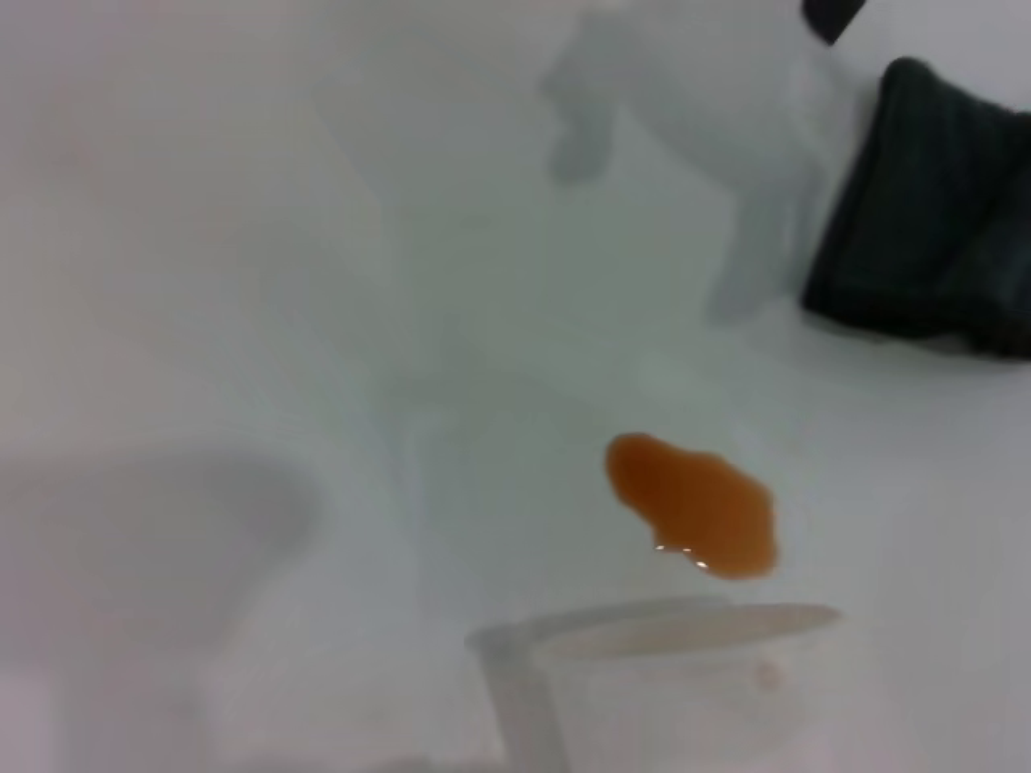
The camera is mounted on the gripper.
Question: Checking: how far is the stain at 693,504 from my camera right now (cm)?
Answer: Close to 28.1 centimeters.

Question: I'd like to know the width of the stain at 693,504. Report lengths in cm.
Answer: Roughly 3.1 centimeters.

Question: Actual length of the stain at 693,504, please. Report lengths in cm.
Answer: 5.5 centimeters.

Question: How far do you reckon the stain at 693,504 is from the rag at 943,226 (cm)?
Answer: The distance is about 11.6 centimeters.

